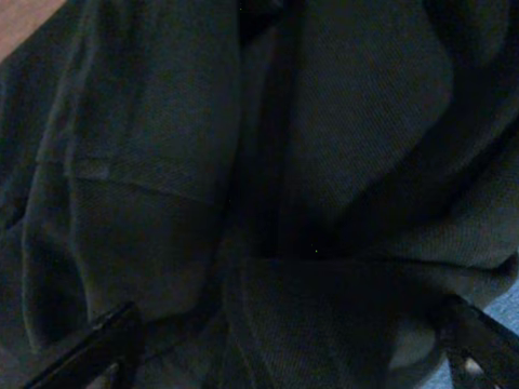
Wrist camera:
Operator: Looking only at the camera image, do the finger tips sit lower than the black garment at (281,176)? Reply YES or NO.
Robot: YES
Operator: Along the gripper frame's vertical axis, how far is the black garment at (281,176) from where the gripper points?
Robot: 2.9 cm up
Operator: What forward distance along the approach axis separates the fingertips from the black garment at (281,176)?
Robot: 3.4 cm
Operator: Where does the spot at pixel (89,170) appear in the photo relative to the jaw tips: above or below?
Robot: above
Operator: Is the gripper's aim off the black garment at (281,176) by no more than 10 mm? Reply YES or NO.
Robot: NO
